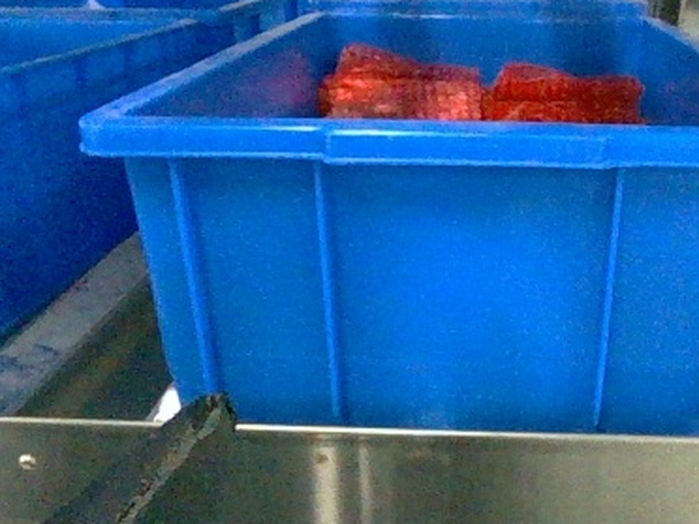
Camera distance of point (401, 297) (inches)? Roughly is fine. 15 inches
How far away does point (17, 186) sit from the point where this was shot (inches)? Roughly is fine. 21 inches
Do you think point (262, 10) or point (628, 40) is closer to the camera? Point (628, 40)
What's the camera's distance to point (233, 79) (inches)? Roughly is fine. 20 inches
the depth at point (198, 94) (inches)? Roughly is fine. 17 inches
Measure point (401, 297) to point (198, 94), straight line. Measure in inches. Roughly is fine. 7 inches
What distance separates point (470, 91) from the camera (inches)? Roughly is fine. 27 inches
